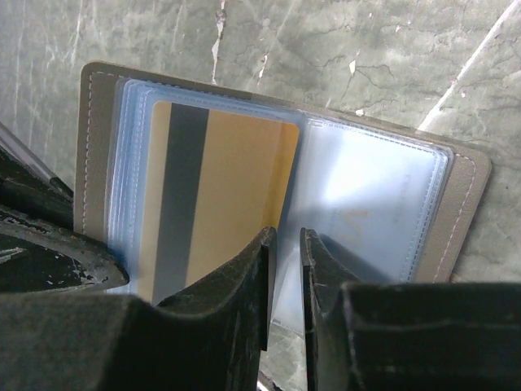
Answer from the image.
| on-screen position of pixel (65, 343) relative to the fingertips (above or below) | below |
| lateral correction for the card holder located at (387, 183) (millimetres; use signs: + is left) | -37 |
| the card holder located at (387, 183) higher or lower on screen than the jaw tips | higher |
